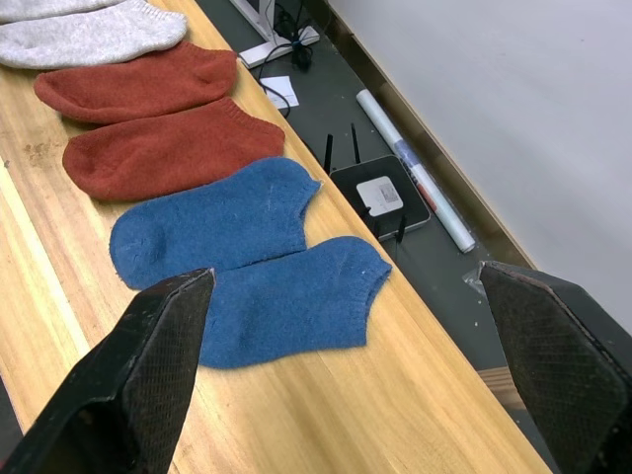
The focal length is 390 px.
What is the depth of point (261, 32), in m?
1.316
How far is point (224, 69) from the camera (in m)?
0.381
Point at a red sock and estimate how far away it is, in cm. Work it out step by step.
Position in the image: (181, 78)
Endpoints: (50, 106), (235, 64)
Apparent size = sqrt((235 - 50)^2 + (106 - 64)^2) = 190 px
Real size ≈ 16.8 cm
Depth = focal length * real size / apparent size = 390 * 16.8 / 190 = 34.5 cm
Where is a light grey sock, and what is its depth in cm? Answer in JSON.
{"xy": [117, 34], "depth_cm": 38.3}
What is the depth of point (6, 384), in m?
0.250
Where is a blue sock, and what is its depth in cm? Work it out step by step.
Position in the image: (301, 301)
Endpoints: (285, 257), (301, 351)
Apparent size = sqrt((301 - 285)^2 + (351 - 257)^2) = 95 px
Real size ≈ 7.5 cm
Depth = focal length * real size / apparent size = 390 * 7.5 / 95 = 30.8 cm
